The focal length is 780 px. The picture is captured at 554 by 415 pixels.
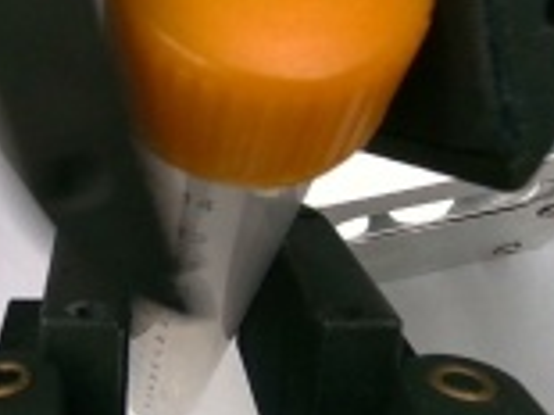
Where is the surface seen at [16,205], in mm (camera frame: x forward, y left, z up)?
(251, 88, 1)

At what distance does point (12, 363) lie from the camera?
0.071m

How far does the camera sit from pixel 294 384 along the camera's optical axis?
8.4cm

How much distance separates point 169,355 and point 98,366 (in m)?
0.028

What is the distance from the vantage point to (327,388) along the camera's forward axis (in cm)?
7.8

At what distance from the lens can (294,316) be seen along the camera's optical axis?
8.4 cm

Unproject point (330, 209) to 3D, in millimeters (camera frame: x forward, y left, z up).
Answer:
(187, -11, 0)

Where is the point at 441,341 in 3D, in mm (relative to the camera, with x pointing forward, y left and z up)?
(252, -48, -41)

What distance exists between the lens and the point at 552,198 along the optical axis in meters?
0.224

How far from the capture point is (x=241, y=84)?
0.046 meters

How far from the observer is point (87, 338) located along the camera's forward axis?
7.3 cm

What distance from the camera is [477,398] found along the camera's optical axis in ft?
0.245

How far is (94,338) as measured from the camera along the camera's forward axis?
7.3 cm
